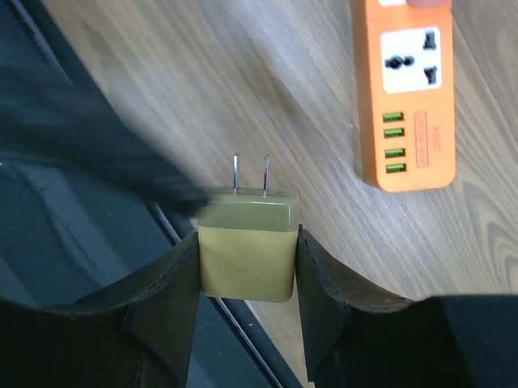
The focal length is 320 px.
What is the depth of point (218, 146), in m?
0.23
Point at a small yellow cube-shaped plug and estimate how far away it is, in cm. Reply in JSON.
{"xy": [247, 225], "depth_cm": 12.4}
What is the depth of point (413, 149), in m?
0.19
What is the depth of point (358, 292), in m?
0.08
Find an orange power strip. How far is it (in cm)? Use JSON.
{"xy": [403, 42], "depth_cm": 18.4}
